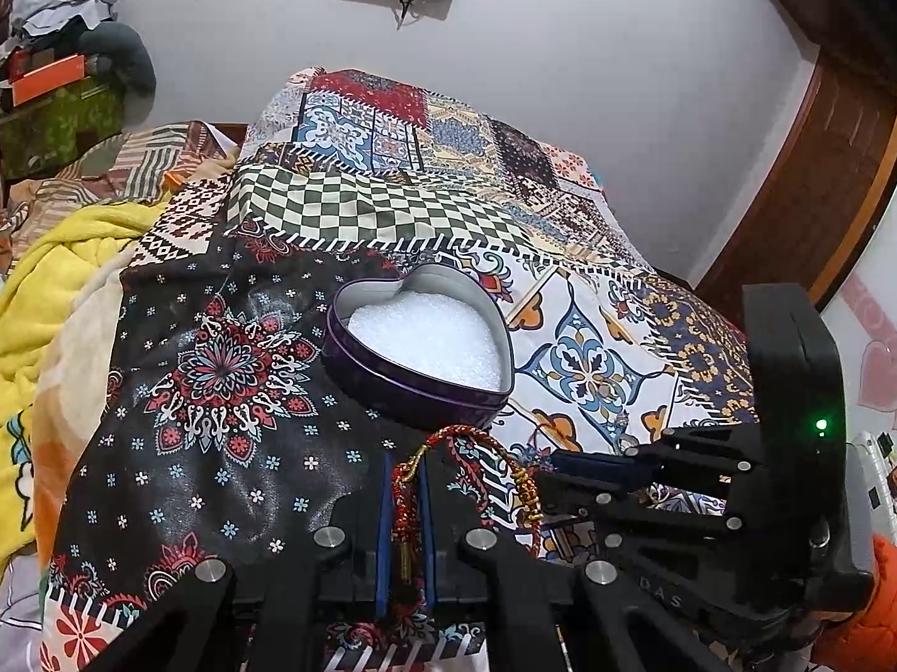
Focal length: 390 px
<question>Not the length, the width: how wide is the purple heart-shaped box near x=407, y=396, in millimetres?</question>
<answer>Looks like 100 mm.</answer>
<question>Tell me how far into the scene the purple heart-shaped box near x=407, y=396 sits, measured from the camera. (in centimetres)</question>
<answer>The depth is 17.9 cm.</answer>
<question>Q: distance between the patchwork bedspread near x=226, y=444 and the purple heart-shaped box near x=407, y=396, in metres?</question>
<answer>Best guess: 0.085 m.</answer>
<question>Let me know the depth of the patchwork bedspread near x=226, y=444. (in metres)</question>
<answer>About 0.151 m.</answer>
